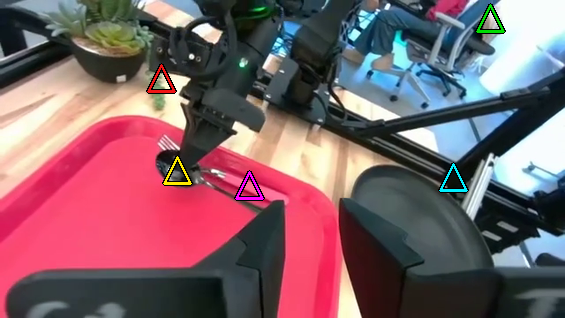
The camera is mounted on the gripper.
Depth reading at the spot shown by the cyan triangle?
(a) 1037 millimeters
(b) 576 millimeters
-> b
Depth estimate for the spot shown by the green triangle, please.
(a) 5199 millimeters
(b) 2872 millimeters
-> b
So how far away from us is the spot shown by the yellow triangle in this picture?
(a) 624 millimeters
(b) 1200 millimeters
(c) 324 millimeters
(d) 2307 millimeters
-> c
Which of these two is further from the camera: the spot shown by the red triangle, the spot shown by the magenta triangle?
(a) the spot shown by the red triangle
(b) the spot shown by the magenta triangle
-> a
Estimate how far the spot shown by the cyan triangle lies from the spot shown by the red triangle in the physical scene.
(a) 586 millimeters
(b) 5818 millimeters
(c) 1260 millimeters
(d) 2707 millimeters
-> a
